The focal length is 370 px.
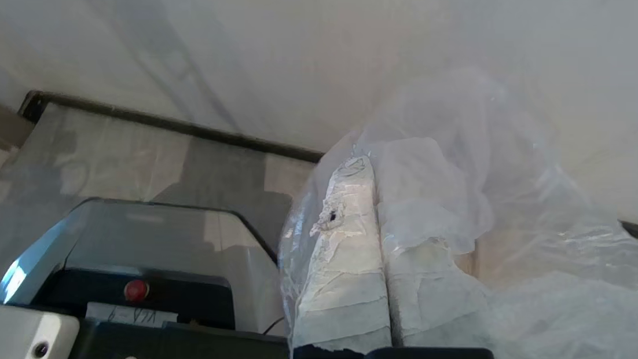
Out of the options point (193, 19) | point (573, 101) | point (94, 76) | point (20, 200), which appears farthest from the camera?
point (20, 200)

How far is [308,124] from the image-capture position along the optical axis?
0.695 meters

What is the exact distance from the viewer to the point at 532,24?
34.9 cm

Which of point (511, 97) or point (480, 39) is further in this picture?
point (511, 97)

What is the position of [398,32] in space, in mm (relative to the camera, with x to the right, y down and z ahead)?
(89, -164, 414)

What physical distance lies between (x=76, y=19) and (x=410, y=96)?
522 mm

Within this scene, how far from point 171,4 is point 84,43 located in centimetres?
27.4

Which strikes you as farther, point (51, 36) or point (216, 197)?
point (216, 197)

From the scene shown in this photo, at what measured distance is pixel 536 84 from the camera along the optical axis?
42.2 centimetres

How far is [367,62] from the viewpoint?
1.571 ft

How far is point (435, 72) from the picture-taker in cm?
45.6

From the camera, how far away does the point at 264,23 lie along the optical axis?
0.470 metres

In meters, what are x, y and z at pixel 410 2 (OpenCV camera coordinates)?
(0.092, -0.177, 0.373)

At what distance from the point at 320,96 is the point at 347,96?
1.85 inches

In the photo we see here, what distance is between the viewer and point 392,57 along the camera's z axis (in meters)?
0.455

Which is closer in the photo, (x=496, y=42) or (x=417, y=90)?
(x=496, y=42)

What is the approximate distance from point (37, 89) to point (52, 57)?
0.274m

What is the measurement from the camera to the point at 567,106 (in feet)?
1.439

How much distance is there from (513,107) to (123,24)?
564 millimetres

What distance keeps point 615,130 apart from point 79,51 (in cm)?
86.0

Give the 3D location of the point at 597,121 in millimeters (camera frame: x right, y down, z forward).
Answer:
(352, -73, 448)

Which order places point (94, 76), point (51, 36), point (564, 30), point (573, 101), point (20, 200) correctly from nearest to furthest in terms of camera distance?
point (564, 30) < point (573, 101) < point (51, 36) < point (94, 76) < point (20, 200)

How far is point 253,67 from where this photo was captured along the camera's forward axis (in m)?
0.571
